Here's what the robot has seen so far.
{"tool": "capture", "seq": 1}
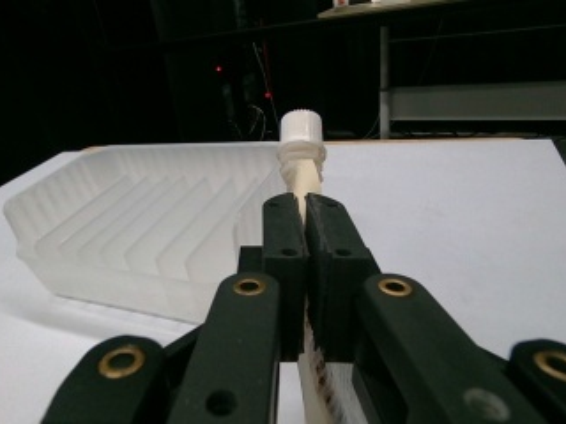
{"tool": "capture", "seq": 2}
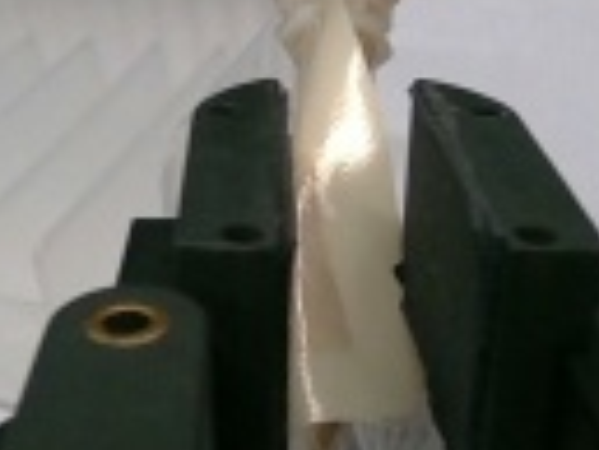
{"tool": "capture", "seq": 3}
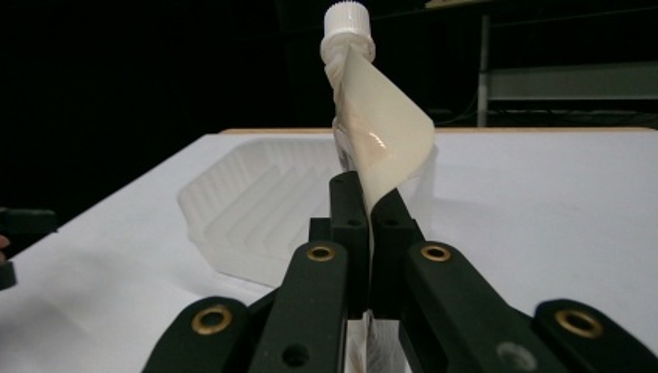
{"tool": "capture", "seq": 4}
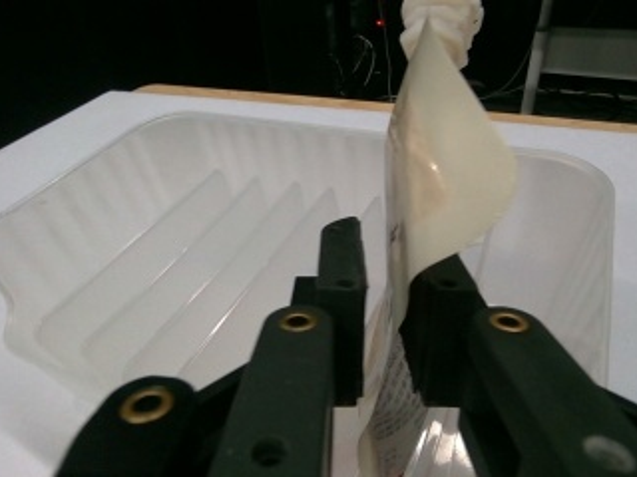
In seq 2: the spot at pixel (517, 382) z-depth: 3.1 inches
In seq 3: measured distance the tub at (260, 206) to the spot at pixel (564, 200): 12.1 inches
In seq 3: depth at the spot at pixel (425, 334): 2.8 inches
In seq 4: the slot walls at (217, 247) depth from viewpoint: 8.0 inches
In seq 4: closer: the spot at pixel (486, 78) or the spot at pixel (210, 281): The spot at pixel (210, 281)
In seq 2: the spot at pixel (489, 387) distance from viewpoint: 3.1 inches
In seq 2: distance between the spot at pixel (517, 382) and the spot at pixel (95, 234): 8.2 inches
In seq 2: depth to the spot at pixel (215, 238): 3.1 inches
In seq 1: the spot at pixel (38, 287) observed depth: 14.3 inches
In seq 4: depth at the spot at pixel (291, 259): 7.7 inches
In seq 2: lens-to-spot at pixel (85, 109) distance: 13.1 inches
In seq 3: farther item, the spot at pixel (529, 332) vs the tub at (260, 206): The tub at (260, 206)
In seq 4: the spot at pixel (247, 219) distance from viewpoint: 8.7 inches
